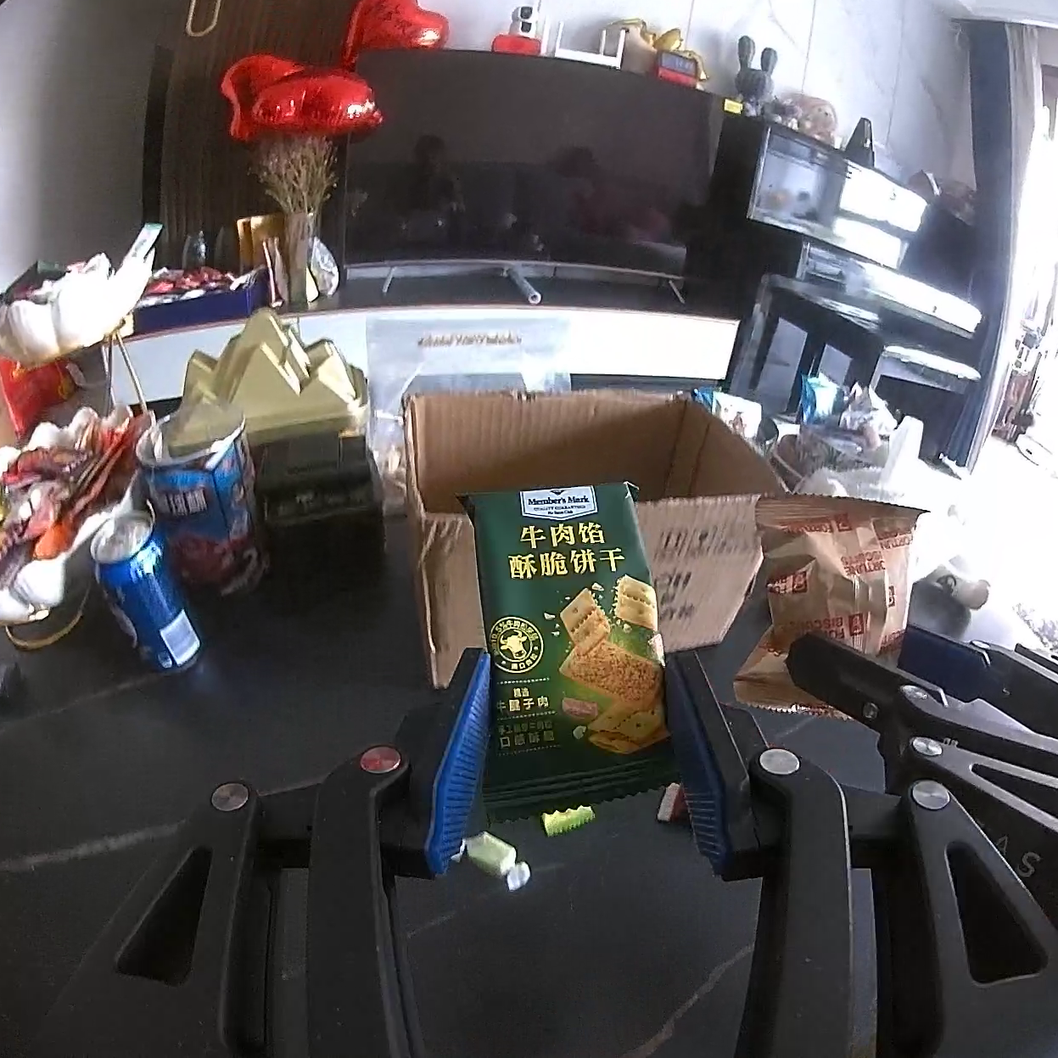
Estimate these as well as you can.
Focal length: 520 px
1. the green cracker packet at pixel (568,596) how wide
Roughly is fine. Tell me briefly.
The real-world width of the green cracker packet at pixel (568,596) is close to 4 cm.
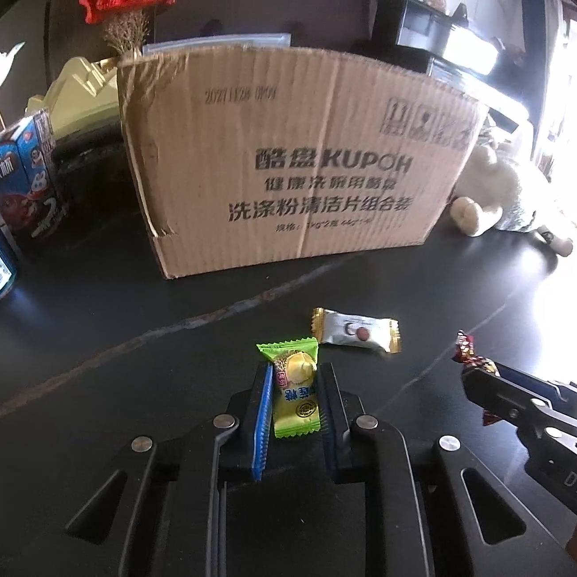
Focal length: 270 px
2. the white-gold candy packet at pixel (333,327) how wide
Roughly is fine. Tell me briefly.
The real-world width of the white-gold candy packet at pixel (333,327) is close to 2 cm.
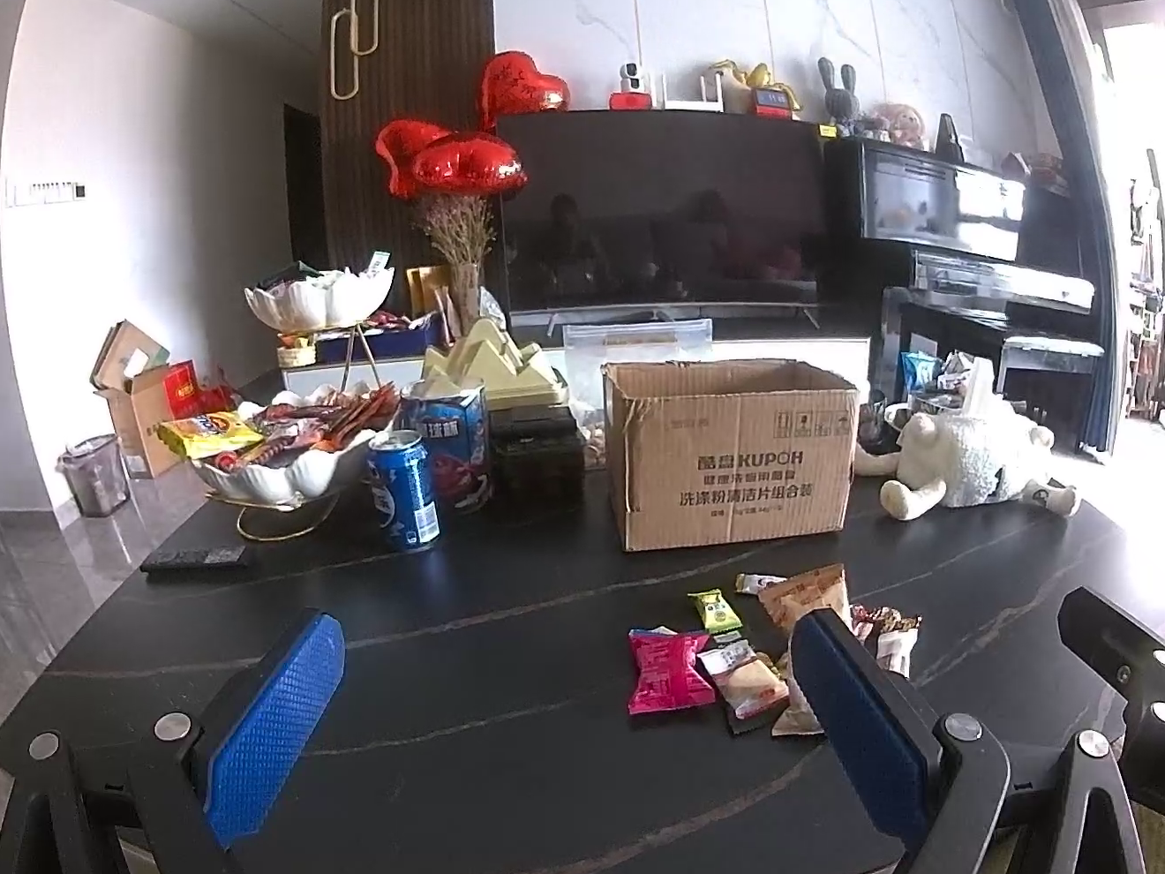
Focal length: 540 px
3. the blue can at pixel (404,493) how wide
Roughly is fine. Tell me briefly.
The real-world width of the blue can at pixel (404,493) is close to 6 cm.
